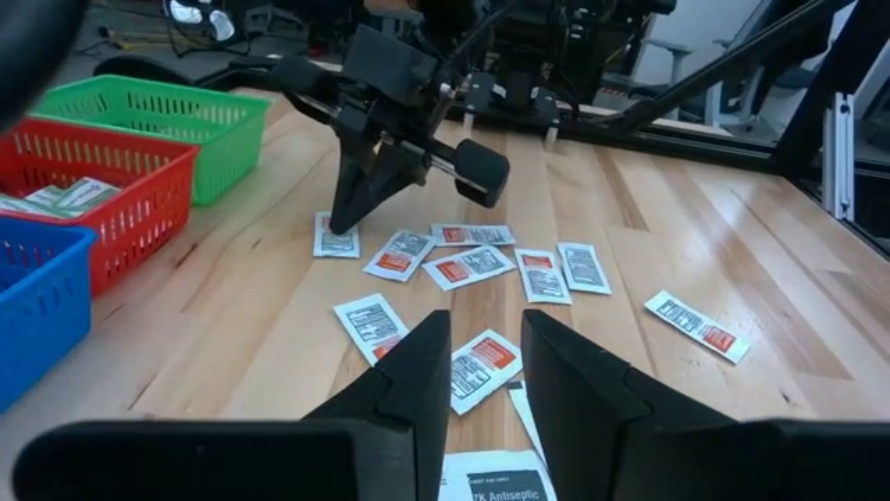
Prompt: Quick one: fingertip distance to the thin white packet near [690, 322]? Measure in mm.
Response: 246 millimetres.

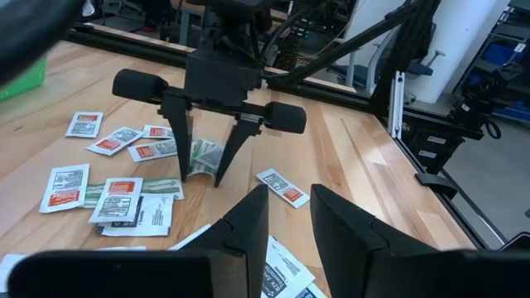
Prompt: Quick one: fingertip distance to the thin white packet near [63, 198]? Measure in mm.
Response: 226 millimetres.

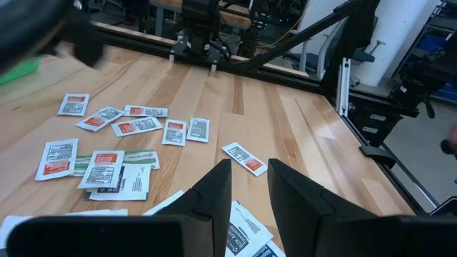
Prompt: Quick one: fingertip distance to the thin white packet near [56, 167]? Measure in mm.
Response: 226 millimetres.

